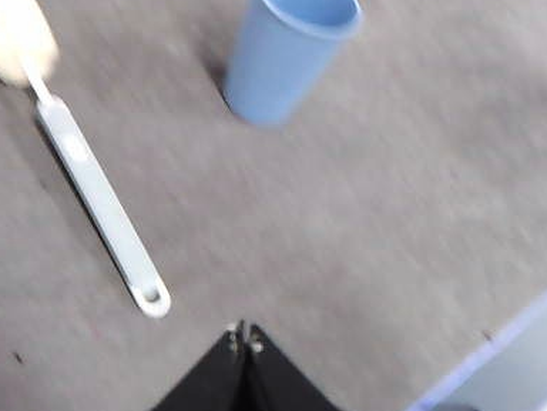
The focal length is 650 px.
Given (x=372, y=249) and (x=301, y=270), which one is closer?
(x=301, y=270)

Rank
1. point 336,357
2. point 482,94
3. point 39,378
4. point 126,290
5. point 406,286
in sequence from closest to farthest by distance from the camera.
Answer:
point 39,378 < point 126,290 < point 336,357 < point 406,286 < point 482,94

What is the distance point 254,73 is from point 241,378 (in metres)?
0.391

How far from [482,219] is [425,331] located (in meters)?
0.141

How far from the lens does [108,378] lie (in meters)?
0.347

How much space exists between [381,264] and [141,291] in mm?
182

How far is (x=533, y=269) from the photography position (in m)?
0.535

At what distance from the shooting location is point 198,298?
39.8 cm

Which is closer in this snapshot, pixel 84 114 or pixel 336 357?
pixel 336 357

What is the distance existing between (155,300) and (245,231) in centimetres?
8.7

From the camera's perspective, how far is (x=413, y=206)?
52.6 cm

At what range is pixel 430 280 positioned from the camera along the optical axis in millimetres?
484

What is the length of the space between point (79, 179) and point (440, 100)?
14.73 inches

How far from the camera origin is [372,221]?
1.629ft

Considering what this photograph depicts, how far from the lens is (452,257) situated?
1.664 ft

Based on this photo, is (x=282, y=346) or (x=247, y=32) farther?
(x=247, y=32)

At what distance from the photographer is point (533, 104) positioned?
0.690 metres

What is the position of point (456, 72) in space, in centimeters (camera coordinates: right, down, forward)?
(18.6, -13.6, 67.3)

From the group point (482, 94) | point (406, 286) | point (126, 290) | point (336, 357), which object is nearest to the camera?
point (126, 290)

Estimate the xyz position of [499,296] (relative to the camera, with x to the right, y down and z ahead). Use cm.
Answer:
(17.2, 6.9, 50.2)

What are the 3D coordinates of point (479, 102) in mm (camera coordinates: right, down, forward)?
(203, -102, 655)

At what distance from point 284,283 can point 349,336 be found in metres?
0.055

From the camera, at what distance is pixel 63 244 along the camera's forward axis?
0.384 metres
